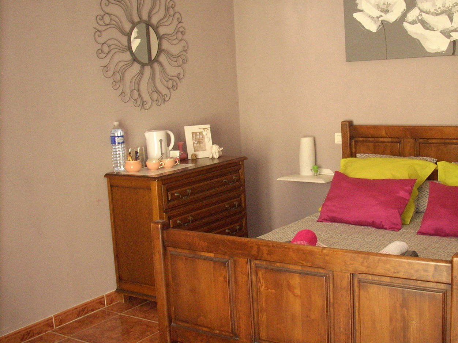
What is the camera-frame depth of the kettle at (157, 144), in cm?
424.8
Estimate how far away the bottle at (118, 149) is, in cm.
396.9
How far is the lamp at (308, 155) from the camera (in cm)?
481.5
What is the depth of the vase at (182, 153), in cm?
453.8
